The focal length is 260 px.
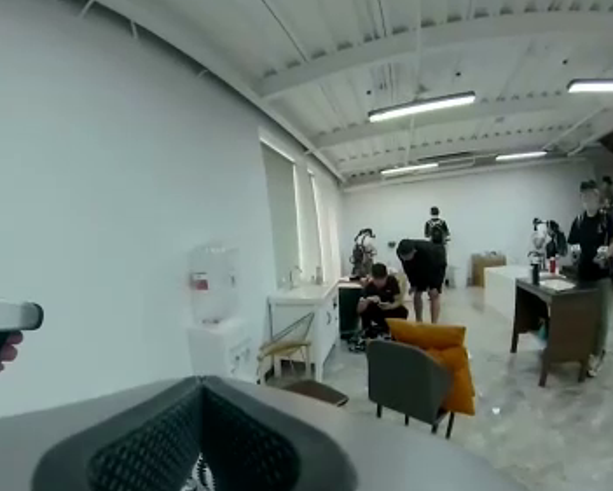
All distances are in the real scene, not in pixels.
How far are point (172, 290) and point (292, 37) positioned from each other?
2.19 metres

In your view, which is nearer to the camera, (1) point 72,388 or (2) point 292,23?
(1) point 72,388

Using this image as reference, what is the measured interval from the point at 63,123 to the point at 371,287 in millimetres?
3532

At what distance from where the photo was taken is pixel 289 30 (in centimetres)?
187.1

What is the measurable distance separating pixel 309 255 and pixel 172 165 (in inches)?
112.72

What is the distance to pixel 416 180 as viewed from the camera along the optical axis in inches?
211.28

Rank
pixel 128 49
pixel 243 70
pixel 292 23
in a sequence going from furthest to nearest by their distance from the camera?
pixel 243 70, pixel 292 23, pixel 128 49

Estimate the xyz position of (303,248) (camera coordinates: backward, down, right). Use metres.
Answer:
(-3.845, 0.048, -0.045)

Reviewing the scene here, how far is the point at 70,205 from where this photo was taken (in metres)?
0.82

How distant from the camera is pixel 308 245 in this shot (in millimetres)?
4070

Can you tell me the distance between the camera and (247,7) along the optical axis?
1.53 m

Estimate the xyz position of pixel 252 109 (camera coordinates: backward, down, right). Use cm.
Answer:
(-271.8, -148.9, -51.2)

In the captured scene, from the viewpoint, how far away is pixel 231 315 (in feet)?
5.04

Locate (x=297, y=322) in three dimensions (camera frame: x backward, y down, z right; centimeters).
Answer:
(-243.0, 69.5, -6.0)

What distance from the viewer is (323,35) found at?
6.638 feet

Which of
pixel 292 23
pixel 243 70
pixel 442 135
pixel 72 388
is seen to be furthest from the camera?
pixel 442 135

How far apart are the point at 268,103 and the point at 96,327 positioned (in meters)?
2.60

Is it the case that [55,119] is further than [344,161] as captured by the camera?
No

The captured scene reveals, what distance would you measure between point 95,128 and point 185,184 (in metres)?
0.69

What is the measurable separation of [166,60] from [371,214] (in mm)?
4619

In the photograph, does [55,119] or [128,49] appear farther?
[128,49]

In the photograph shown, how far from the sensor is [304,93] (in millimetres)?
2975

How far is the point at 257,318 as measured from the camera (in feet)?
7.60
